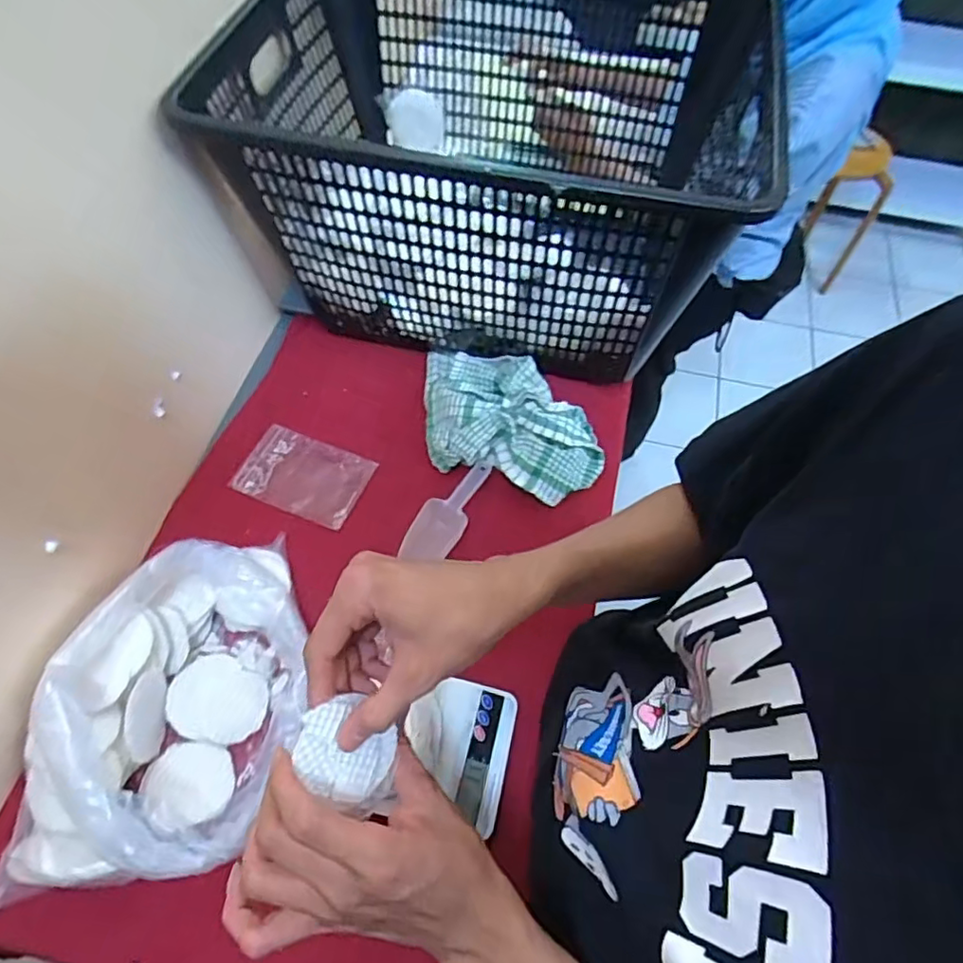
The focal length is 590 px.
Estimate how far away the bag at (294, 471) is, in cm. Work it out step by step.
Edges: (248, 454), (359, 498)
Actual size ≈ 14.4 cm
Apparent size = sqrt((359 - 248)^2 + (498 - 454)^2) = 119 px
Depth = focal length * actual size / apparent size = 590 * 14.4 / 119 = 71.4 cm
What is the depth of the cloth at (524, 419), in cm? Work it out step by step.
Edges: (426, 451), (603, 451)
Actual size ≈ 21.7 cm
Apparent size = 603 - 426 = 177 px
Depth = focal length * actual size / apparent size = 590 * 21.7 / 177 = 72.3 cm
